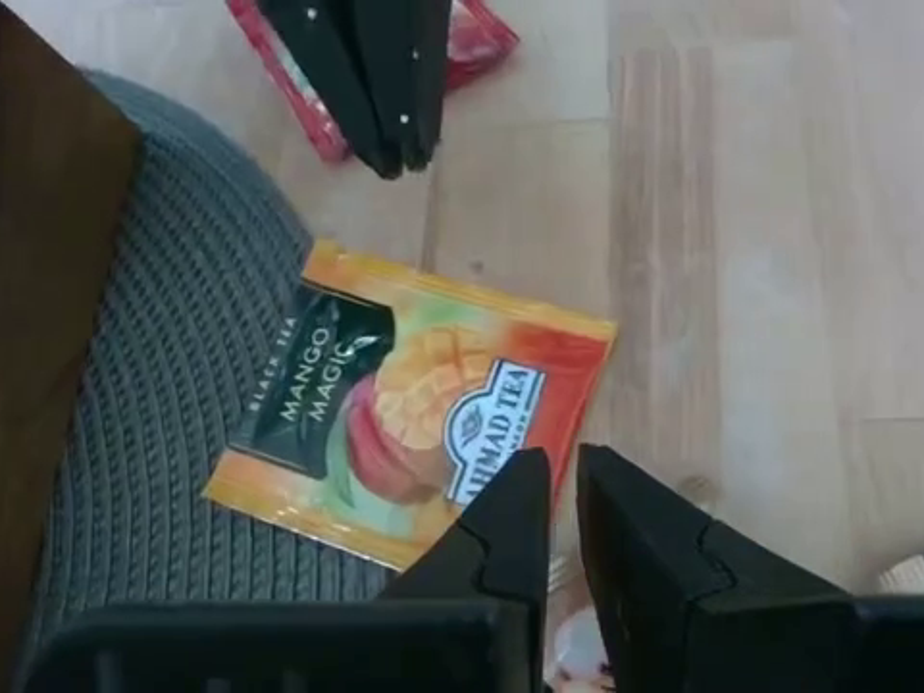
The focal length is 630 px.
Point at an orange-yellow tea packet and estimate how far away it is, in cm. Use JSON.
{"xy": [430, 374], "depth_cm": 14.3}
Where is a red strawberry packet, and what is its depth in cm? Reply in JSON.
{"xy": [482, 45], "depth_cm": 17.5}
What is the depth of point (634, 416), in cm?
13.7
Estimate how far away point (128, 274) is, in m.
0.175
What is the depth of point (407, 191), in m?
0.168
